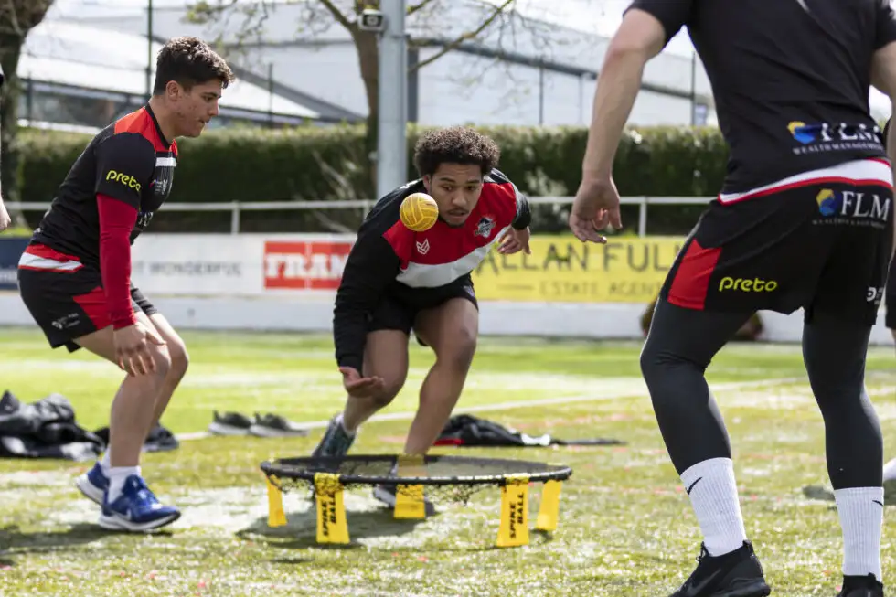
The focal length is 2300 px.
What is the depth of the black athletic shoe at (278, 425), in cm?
1443.7
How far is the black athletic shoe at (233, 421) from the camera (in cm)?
1449.6
